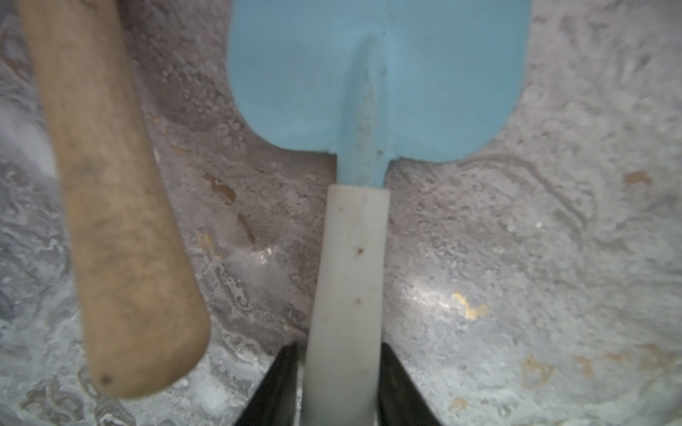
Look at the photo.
d(the light blue shovel located at (x=369, y=74), point (x=75, y=362)):
6.2 inches.
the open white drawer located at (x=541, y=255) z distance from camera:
Not found.
point (x=388, y=259) camera range:
3.2 inches.
